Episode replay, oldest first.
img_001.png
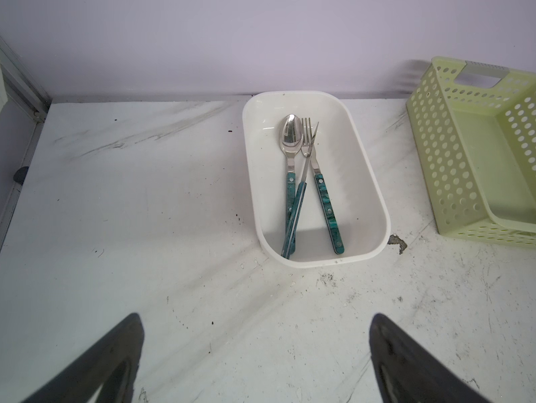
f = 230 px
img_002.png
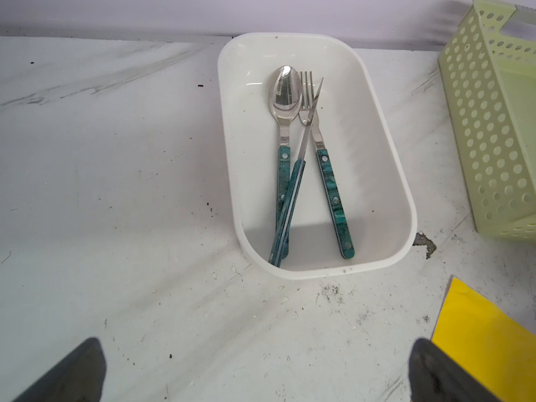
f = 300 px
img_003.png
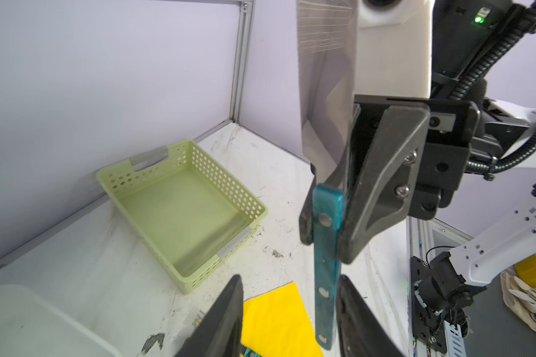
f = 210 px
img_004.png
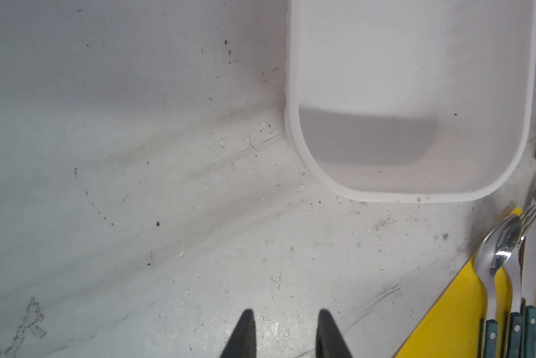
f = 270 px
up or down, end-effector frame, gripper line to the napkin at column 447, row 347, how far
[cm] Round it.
Down: 16 cm
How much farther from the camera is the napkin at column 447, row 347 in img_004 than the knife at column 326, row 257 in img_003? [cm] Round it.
16 cm
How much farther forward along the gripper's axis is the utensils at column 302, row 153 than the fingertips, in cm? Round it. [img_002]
26 cm
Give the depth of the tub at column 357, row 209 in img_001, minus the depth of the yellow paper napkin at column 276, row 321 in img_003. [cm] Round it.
-7 cm
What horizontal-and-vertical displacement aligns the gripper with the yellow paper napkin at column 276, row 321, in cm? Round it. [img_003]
Left: 3 cm, then down: 34 cm
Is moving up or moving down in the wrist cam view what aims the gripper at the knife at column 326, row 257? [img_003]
Up
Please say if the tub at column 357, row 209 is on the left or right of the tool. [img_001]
Right
